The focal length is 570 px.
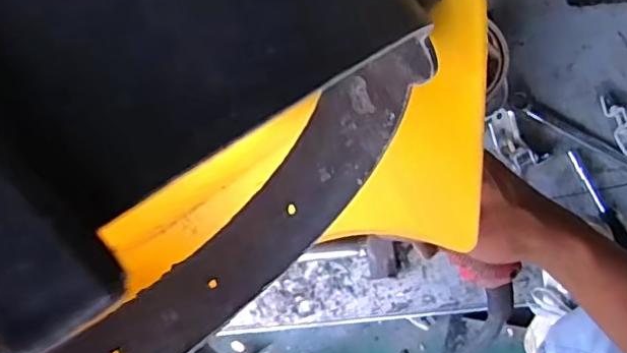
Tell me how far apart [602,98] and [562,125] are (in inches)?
3.25

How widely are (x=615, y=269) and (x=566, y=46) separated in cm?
70.5

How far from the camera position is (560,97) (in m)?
0.905

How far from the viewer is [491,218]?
0.351 meters

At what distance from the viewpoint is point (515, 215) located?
1.139ft

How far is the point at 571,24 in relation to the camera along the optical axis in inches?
36.99

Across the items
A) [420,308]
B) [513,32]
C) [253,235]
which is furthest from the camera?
[513,32]

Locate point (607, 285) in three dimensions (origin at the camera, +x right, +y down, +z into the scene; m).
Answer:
(0.190, 0.070, 0.339)

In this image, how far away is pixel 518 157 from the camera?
85.7 centimetres

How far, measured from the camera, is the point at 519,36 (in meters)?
0.943

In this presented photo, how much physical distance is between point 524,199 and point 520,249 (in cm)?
3.3

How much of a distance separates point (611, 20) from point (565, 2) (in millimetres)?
86

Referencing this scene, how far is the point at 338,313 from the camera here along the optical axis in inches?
34.45

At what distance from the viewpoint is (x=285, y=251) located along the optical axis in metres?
0.190

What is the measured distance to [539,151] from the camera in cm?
87.5

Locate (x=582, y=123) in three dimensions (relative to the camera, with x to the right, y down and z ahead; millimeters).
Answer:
(440, -88, 876)

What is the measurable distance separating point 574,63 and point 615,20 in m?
0.113

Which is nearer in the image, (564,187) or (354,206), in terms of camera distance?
(354,206)

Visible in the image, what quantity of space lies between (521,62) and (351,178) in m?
0.861

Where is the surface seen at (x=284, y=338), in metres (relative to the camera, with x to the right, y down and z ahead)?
(-0.064, 0.393, 1.404)

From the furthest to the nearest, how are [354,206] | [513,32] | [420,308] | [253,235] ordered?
1. [513,32]
2. [420,308]
3. [354,206]
4. [253,235]

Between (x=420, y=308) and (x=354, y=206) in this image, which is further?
(x=420, y=308)
